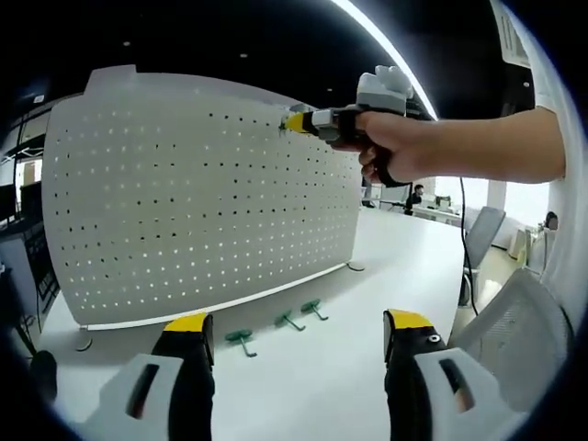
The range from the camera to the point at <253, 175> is 31.5 centimetres.
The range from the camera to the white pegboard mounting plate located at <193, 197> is 25.9 centimetres.
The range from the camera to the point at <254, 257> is 35.3 centimetres.
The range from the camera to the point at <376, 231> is 100.6 centimetres.
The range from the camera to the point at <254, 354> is 22.8 centimetres.
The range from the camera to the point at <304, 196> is 40.1 centimetres.
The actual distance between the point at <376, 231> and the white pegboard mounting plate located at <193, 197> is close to 95.6 centimetres.
